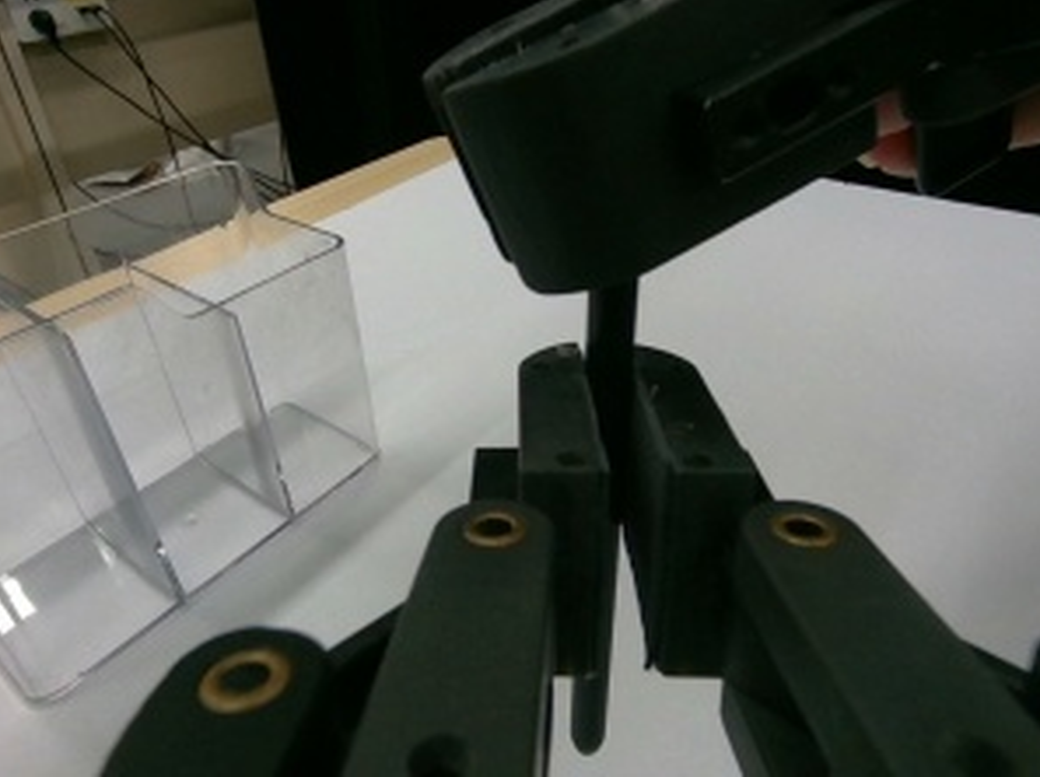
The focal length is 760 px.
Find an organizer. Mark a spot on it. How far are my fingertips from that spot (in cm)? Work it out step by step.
Where the fingertips would meet: at (603, 407), depth ~ 11.4 cm
Organizer: at (82, 390), depth ~ 17.8 cm
Forward = object depth - fingertip depth = 17.8 - 11.4 = 6.4 cm
Right of the fingertips ~ -11.7 cm
Down from the fingertips ~ 0.0 cm
Total distance = sqrt(forward**2 + right**2 + down**2) = sqrt(6.4**2 + (-11.7)**2 + 0.0**2) = 13.3 cm
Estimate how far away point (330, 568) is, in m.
0.236
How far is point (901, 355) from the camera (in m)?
0.324
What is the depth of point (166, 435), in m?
0.201
